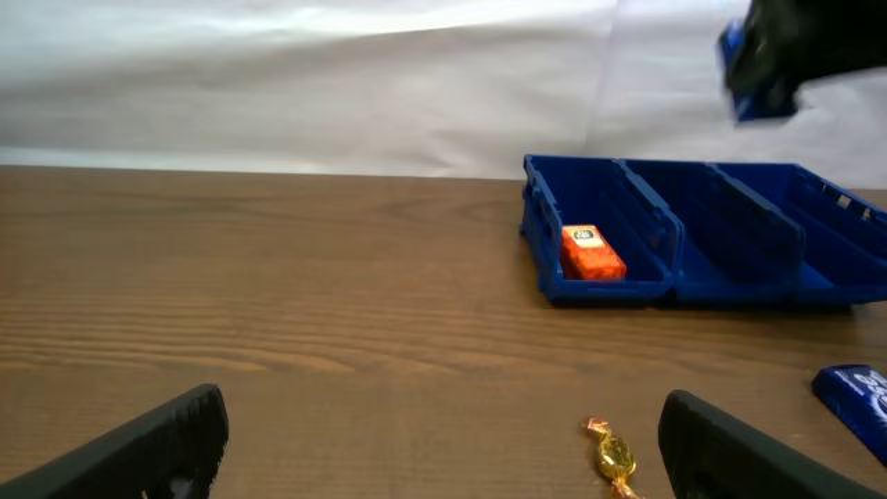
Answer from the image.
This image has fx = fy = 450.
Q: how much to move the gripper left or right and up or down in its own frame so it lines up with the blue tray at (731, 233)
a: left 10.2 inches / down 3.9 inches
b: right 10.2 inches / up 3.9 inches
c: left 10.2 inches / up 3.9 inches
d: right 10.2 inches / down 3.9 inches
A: d
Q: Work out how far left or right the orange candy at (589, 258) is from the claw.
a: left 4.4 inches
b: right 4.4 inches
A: b
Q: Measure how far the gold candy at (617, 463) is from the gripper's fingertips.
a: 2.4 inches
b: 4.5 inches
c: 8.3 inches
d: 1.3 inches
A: c
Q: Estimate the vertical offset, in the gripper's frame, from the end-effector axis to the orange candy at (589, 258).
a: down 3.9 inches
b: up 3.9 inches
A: a
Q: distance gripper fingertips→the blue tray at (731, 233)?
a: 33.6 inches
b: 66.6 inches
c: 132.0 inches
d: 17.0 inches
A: d
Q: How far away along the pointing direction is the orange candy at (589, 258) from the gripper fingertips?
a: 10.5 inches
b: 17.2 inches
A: a
